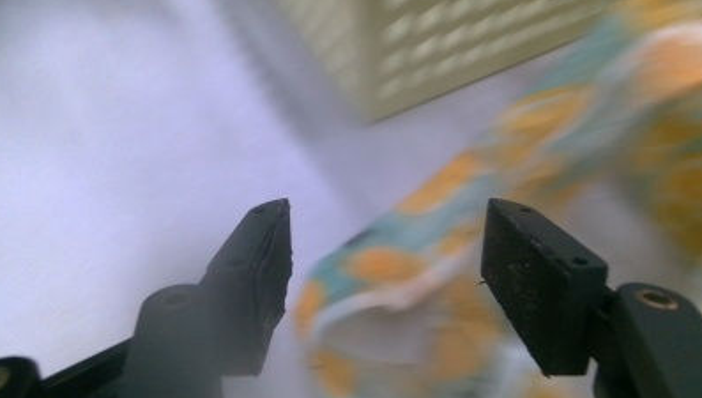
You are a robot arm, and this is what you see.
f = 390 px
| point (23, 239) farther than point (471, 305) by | 35 millimeters. |
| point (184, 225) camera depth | 167 millimeters. |
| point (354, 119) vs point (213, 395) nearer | Point (213, 395). |
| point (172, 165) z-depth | 184 millimeters. |
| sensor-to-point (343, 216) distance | 166 millimeters. |
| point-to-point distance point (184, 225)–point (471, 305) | 122 millimeters. |
